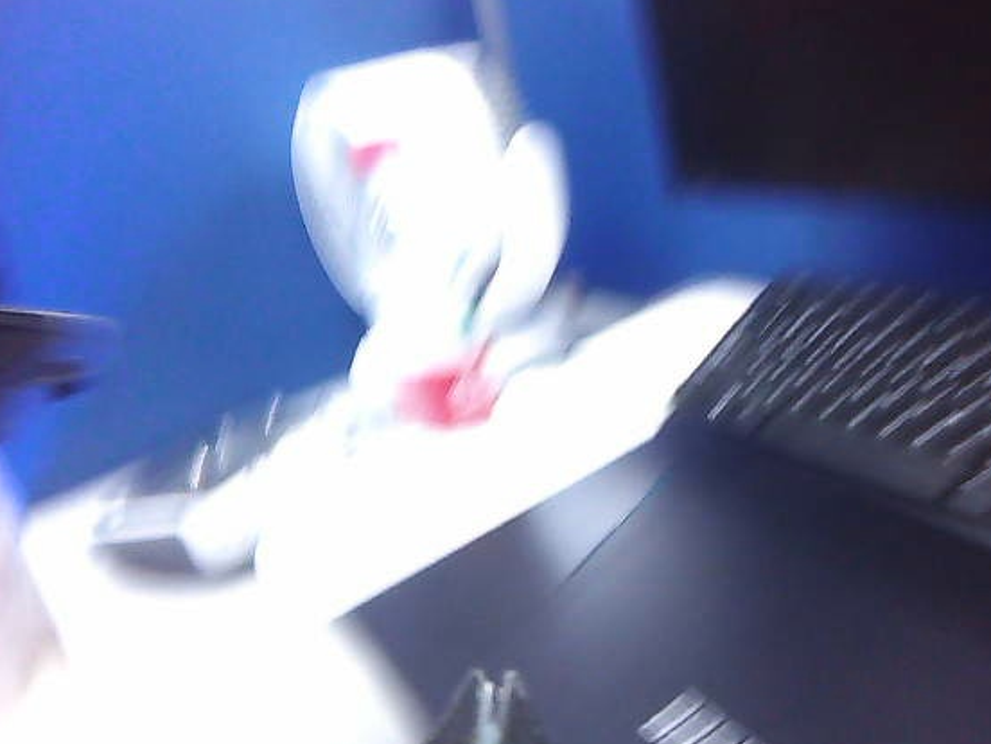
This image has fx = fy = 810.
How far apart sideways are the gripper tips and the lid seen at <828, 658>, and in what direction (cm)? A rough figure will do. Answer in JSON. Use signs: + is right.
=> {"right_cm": 11}
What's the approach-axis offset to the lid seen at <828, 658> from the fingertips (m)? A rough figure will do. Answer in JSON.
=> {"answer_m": 0.15}
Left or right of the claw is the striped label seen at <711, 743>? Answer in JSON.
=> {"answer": "right"}
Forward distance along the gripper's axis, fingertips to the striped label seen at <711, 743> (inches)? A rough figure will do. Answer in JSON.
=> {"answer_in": 5}
